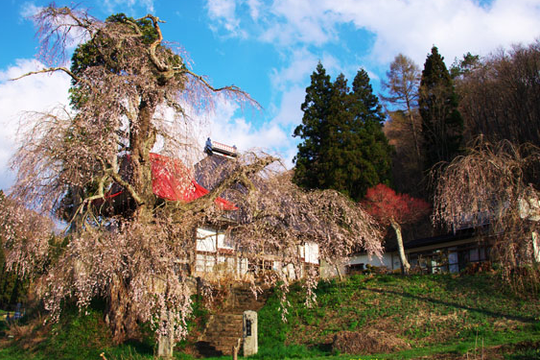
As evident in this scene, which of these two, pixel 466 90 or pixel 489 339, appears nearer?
pixel 489 339

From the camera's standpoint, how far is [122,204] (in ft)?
57.5

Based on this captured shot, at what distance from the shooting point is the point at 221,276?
53.7 ft

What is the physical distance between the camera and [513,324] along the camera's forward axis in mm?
12019

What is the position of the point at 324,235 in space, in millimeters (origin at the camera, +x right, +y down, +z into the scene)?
(1742, 1774, 13703)

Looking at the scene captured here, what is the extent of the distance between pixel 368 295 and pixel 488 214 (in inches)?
207

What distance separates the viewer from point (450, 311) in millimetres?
13801

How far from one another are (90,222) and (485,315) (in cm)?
1284

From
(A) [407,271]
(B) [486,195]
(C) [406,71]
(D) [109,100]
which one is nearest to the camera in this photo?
(D) [109,100]

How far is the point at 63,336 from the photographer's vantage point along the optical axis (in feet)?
46.8

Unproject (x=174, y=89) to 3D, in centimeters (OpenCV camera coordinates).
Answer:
(-268, -251, 1182)

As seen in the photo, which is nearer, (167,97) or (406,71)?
(167,97)

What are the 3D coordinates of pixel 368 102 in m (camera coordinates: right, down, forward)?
(8.95, -7.05, 38.68)

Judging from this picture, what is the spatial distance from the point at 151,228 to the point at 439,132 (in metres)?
26.4

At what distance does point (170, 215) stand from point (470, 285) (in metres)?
11.2

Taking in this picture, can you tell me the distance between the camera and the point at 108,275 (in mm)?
10414

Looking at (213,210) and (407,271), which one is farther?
(407,271)

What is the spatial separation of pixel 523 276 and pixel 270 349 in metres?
8.75

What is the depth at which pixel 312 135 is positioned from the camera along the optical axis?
100.0ft

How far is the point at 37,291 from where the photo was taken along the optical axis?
12214 millimetres

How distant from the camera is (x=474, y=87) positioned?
34102 mm

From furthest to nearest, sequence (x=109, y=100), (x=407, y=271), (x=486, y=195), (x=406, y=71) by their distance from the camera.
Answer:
(x=406, y=71) > (x=407, y=271) > (x=486, y=195) > (x=109, y=100)

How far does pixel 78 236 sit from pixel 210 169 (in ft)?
13.1
